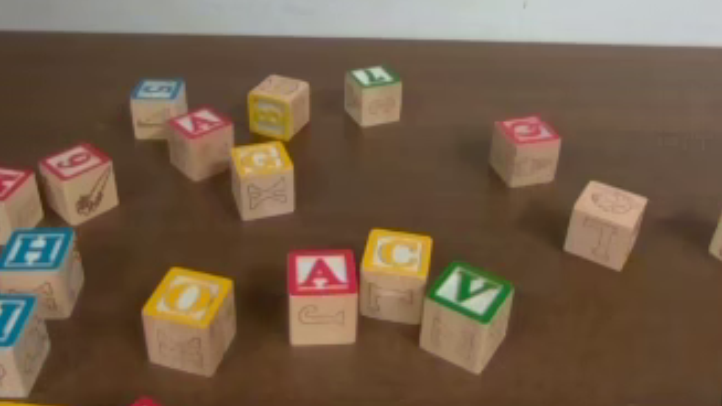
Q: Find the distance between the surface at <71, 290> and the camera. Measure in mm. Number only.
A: 335
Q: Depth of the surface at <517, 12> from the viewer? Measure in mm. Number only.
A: 601
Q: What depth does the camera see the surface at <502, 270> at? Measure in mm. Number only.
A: 379
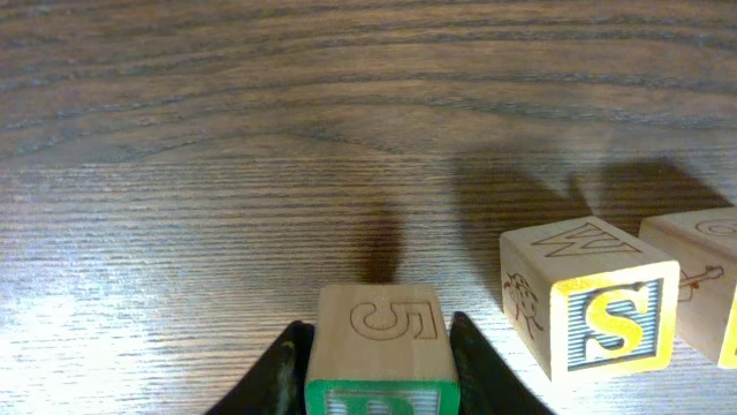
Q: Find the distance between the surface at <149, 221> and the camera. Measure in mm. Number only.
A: 107
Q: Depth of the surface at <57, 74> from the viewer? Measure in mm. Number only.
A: 95
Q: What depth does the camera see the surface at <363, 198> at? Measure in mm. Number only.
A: 108
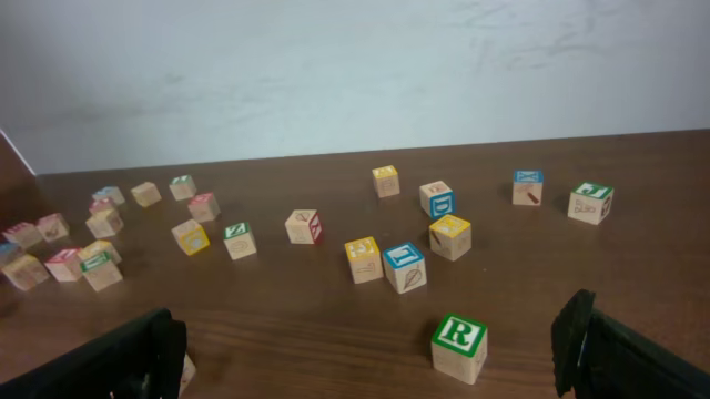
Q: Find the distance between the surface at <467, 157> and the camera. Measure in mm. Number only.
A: 556
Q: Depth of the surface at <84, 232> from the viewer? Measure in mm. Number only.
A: 573
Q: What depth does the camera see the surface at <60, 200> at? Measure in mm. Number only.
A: 720
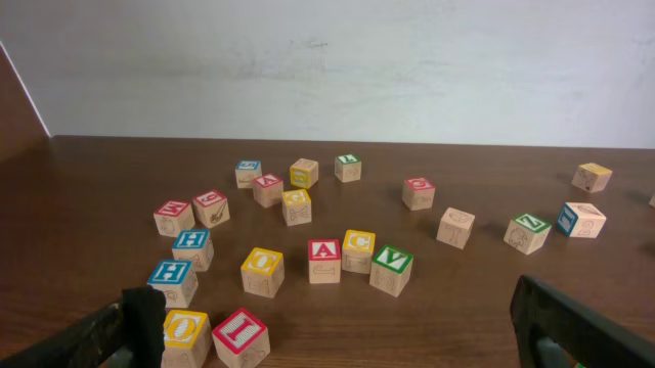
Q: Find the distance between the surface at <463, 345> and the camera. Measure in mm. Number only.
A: 269
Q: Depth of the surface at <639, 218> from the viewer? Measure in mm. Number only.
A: 423
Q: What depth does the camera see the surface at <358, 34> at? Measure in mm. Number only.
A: 531
